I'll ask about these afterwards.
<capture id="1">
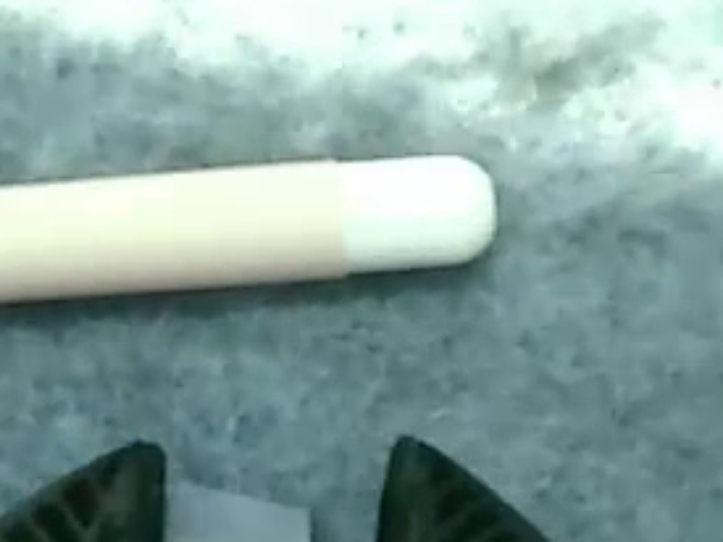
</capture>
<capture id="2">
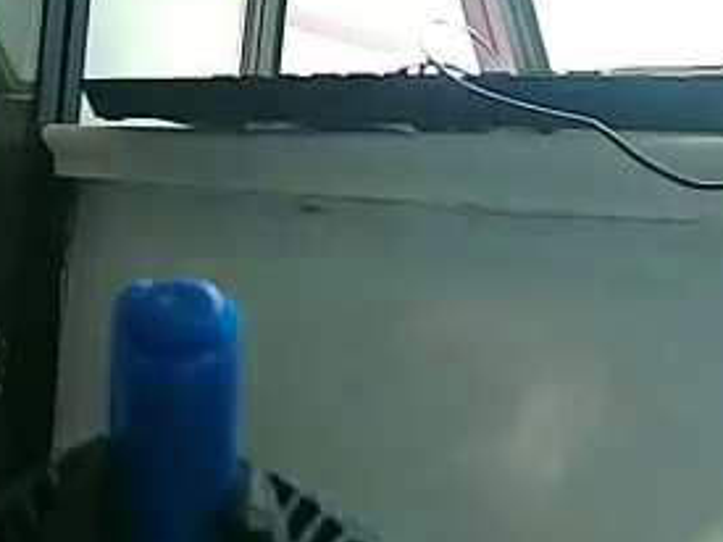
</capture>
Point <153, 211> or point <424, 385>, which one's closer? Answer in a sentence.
Point <424, 385> and point <153, 211> differ in depth, and the closer of them is point <424, 385>.
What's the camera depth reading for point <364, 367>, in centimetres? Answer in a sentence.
From the viewpoint of this photo, point <364, 367> is 58.4 cm away.
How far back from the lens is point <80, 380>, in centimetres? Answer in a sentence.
From the lens, point <80, 380> is about 73.3 cm away.
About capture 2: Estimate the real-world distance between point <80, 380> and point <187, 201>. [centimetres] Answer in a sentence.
The Euclidean distance from point <80, 380> to point <187, 201> measures 14.7 cm.
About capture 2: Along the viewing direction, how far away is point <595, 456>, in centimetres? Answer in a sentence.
From where the picture was taken, point <595, 456> is about 50.4 cm away.
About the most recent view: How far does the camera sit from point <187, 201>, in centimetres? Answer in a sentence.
Point <187, 201> lies at roughly 67.2 cm from the camera.
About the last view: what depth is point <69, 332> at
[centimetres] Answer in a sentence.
The estimated depth of point <69, 332> from the camera is 74.0 cm.
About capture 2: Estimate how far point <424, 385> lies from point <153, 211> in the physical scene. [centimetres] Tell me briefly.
Straight-line distance, point <153, 211> to point <424, 385>: 21.9 cm.
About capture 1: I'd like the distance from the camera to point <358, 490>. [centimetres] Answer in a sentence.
The camera is separated from point <358, 490> by 13.2 cm.
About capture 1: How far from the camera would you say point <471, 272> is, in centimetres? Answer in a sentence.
Seen from the camera, point <471, 272> lies at a depth of 12.9 cm.
